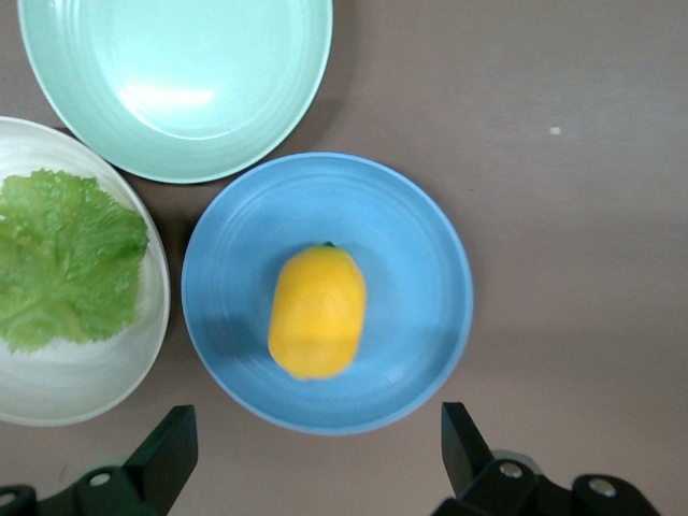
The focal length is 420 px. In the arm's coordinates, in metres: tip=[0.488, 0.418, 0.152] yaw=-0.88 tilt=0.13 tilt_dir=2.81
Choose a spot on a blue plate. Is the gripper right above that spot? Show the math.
Blue plate: at (297, 201)
Spot straight below the gripper: (343, 331)
Gap right in the image ≈ -0.036 m
Gap up in the image ≈ 0.076 m
Image right, in the arm's axes = (cos(yaw), sin(yaw)) = (cos(-0.88), sin(-0.88)) = (0.637, -0.771)
Image up, in the arm's axes = (-sin(yaw), cos(yaw)) = (0.771, 0.637)
Move = gap right × image right + gap up × image up = -0.036 × (0.637, -0.771) + 0.076 × (0.771, 0.637) = (0.036, 0.076) m
Target = tip + move = (0.488, 0.418) + (0.036, 0.076) = (0.524, 0.494) m
Length of the move = √(0.036² + 0.076²) = 0.084 m
Lined up (within 0.02 m)? 0.084 ≥ 0.02, so no
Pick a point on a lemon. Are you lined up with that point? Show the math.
Lemon: at (318, 305)
Spot straight below the gripper: (343, 331)
Gap right in the image ≈ -0.014 m
Gap up in the image ≈ 0.017 m
Image right, in the arm's axes = (cos(yaw), sin(yaw)) = (cos(-0.88), sin(-0.88)) = (0.637, -0.771)
Image up, in the arm's axes = (-sin(yaw), cos(yaw)) = (0.771, 0.637)
Move = gap right × image right + gap up × image up = -0.014 × (0.637, -0.771) + 0.017 × (0.771, 0.637) = (0.004, 0.022) m
Target = tip + move = (0.488, 0.418) + (0.004, 0.022) = (0.492, 0.440) m
Length of the move = √(0.004² + 0.022²) = 0.022 m
Lined up (within 0.02 m)? 0.022 ≥ 0.02, so no
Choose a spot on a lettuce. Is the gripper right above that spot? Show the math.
Lettuce: at (72, 244)
Spot straight below the gripper: (343, 331)
Gap right in the image ≈ -0.196 m
Gap up in the image ≈ 0.047 m
Image right, in the arm's axes = (cos(yaw), sin(yaw)) = (cos(-0.88), sin(-0.88)) = (0.637, -0.771)
Image up, in the arm's axes = (-sin(yaw), cos(yaw)) = (0.771, 0.637)
Move = gap right × image right + gap up × image up = -0.196 × (0.637, -0.771) + 0.047 × (0.771, 0.637) = (-0.089, 0.181) m
Target = tip + move = (0.488, 0.418) + (-0.089, 0.181) = (0.399, 0.599) m
Length of the move = √((-0.089)² + 0.181²) = 0.202 m
Lined up (within 0.02 m)? 0.202 ≥ 0.02, so no
